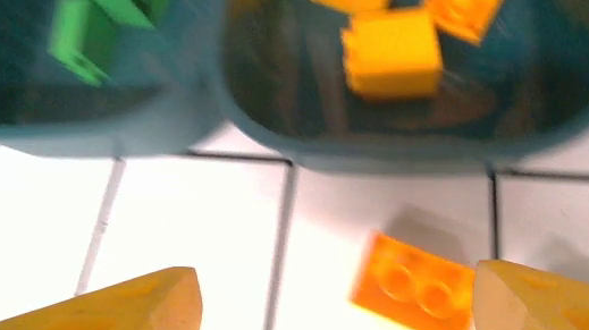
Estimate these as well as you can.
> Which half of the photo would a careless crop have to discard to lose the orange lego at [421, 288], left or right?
right
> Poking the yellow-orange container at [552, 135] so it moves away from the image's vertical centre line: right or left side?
left
